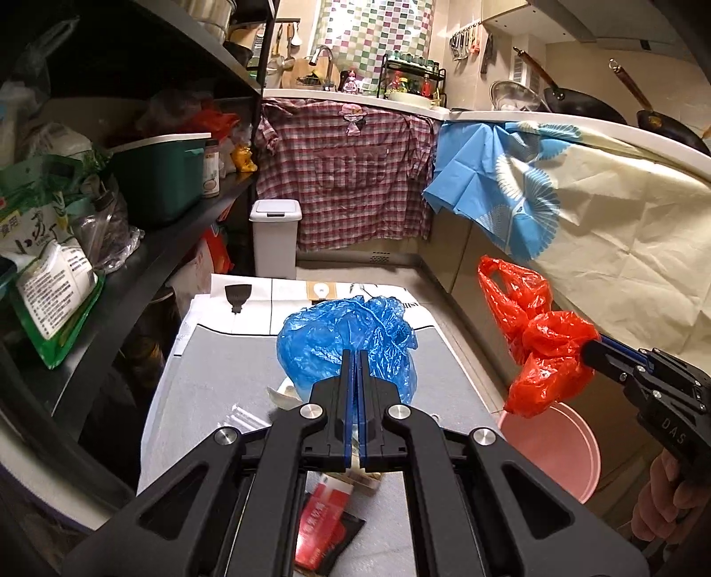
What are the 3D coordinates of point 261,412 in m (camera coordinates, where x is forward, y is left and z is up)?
(0.307, 0.120, -0.157)

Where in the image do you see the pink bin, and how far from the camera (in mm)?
(556, 448), 382 mm

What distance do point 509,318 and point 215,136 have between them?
0.777m

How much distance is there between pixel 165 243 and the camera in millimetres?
345

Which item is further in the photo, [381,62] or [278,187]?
[381,62]

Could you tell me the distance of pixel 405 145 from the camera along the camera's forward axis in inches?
42.11

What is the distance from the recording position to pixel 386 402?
0.087 m

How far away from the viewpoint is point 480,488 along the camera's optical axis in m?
0.050

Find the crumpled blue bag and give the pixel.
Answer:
(347, 342)

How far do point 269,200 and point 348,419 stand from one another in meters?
1.123

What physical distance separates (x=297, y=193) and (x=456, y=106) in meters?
1.047

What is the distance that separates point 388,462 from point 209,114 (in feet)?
2.704

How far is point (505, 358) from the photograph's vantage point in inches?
28.98

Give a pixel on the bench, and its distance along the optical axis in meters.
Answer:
[213, 369], 0.343 meters

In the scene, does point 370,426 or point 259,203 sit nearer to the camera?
point 370,426

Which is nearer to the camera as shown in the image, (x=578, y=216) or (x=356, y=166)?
(x=578, y=216)

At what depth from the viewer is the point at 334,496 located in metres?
0.209

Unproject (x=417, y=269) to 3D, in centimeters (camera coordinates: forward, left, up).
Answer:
(143.9, -32.9, 10.6)

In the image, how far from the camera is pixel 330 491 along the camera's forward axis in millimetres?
215

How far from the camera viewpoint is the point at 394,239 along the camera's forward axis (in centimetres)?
130.2
